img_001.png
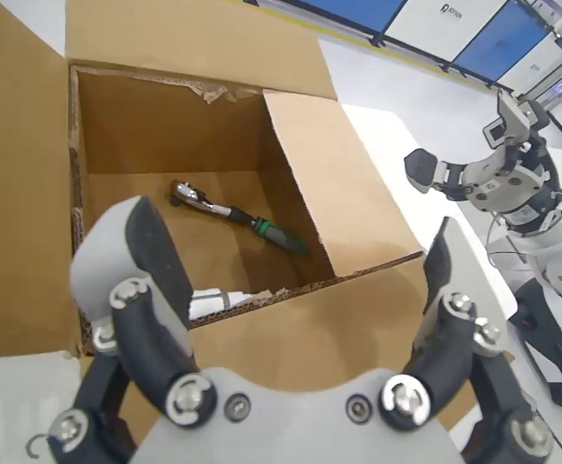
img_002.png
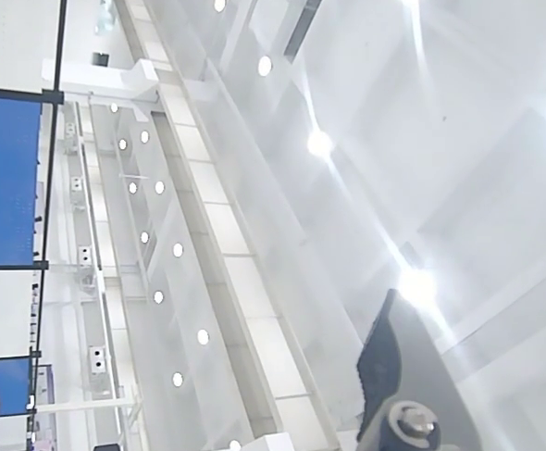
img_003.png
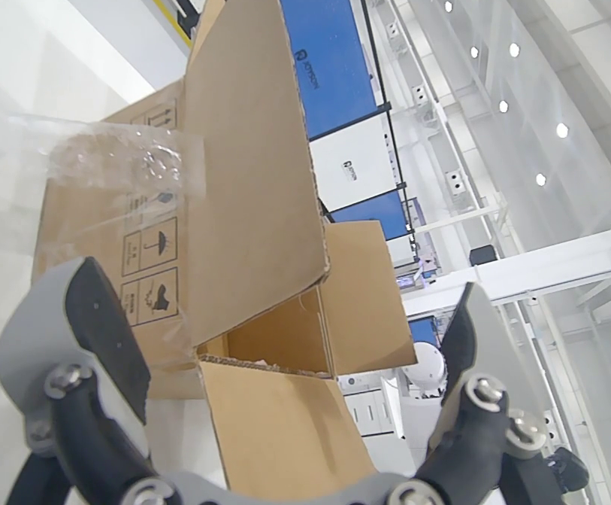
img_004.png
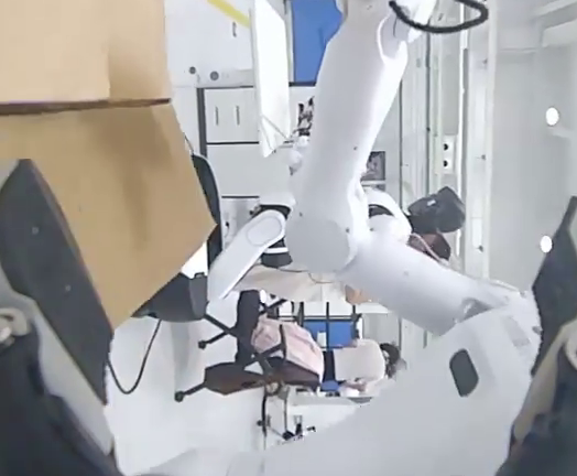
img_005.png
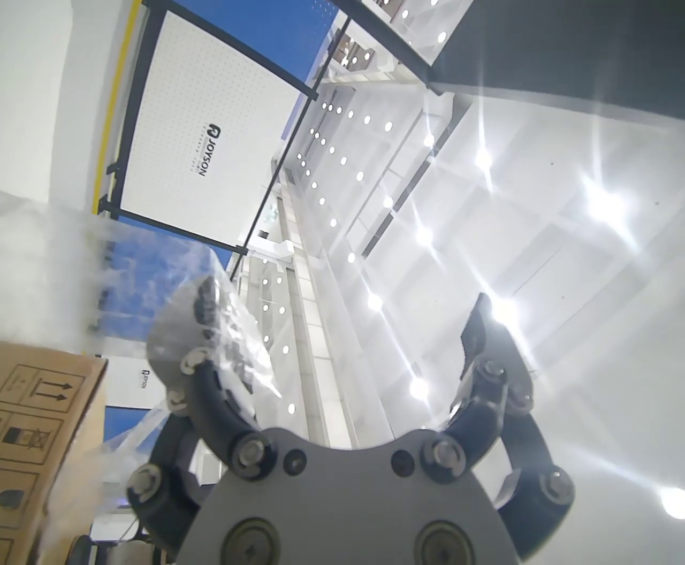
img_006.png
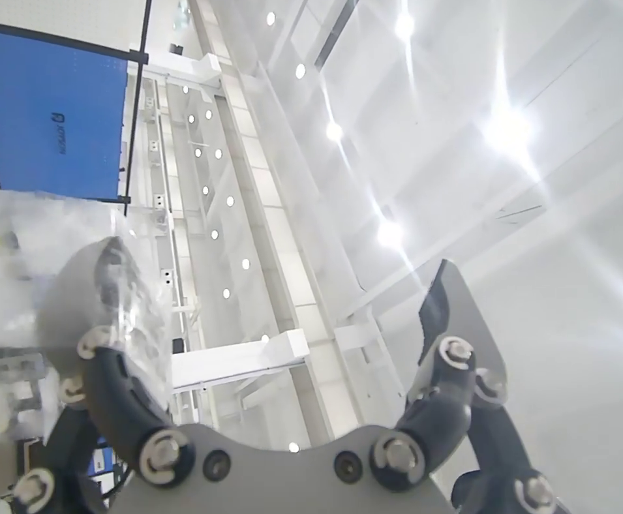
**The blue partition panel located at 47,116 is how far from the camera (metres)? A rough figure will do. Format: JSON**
{"estimate_m": 2.0}

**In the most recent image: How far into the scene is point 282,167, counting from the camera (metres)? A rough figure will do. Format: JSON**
{"estimate_m": 6.4}

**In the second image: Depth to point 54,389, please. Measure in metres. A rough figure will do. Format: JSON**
{"estimate_m": 5.7}

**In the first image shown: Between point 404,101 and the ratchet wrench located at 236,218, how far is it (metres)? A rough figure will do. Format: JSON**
{"estimate_m": 2.6}

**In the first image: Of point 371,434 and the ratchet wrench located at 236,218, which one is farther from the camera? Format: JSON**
{"estimate": "ratchet wrench located at 236,218"}

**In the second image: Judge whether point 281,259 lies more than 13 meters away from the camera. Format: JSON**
{"estimate": false}

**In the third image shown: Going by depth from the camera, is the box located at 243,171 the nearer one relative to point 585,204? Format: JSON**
{"estimate": true}

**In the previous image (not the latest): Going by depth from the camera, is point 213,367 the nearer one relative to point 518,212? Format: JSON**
{"estimate": true}

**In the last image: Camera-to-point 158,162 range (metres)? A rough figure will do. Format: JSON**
{"estimate_m": 7.0}

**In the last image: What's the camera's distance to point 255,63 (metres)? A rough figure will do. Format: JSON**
{"estimate_m": 6.7}

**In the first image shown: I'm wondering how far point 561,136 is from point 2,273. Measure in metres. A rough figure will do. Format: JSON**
{"estimate_m": 6.1}

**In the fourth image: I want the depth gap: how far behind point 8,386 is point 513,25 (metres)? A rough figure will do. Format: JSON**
{"estimate_m": 5.8}

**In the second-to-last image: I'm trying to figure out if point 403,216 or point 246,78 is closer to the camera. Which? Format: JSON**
{"estimate": "point 246,78"}

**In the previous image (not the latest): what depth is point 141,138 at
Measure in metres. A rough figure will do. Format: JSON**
{"estimate_m": 1.8}

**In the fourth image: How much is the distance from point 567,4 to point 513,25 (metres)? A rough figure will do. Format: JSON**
{"estimate_m": 0.6}

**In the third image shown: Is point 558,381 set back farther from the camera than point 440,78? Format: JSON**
{"estimate": false}

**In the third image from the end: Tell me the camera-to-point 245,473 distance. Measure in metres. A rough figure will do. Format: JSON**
{"estimate_m": 0.5}

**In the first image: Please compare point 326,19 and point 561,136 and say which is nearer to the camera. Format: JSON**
{"estimate": "point 326,19"}

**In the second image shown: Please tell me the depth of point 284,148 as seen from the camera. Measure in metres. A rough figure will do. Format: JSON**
{"estimate_m": 6.5}

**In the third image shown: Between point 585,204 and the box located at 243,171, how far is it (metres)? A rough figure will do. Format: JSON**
{"estimate_m": 6.4}

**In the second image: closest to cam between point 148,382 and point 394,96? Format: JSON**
{"estimate": "point 394,96"}

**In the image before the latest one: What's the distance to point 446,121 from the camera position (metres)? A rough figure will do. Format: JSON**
{"estimate_m": 5.1}

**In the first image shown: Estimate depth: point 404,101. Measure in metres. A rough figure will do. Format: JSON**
{"estimate_m": 2.4}

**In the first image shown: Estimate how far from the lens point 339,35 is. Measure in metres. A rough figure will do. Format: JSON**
{"estimate_m": 2.5}

